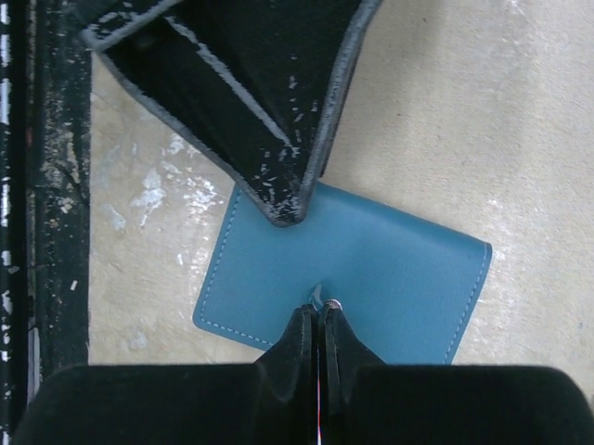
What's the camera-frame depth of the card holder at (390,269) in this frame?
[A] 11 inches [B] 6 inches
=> B
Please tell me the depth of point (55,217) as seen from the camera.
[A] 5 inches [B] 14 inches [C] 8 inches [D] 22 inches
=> C
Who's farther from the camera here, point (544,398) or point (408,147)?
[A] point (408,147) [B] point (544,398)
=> A
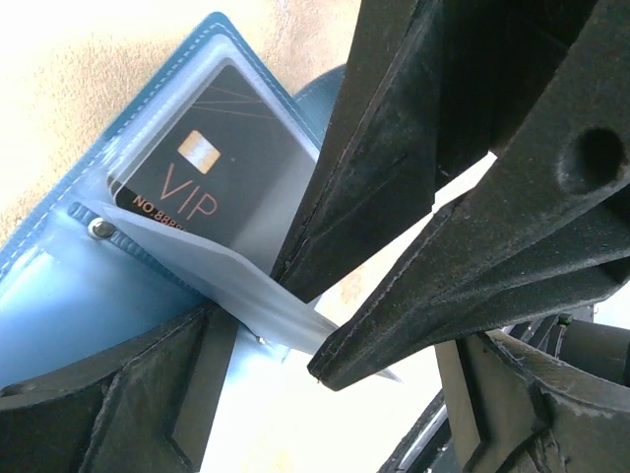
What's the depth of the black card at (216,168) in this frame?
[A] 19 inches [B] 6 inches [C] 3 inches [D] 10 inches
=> B
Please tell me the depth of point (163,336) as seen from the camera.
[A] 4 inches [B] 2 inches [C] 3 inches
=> A
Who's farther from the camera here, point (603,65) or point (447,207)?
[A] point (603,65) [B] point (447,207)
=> B
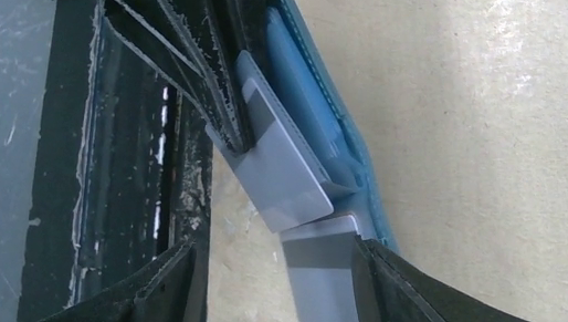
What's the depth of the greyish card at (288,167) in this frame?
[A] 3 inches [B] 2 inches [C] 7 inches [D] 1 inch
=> C
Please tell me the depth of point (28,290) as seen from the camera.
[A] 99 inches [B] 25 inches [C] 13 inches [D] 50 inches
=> C
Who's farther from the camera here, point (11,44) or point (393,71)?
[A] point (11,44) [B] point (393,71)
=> A
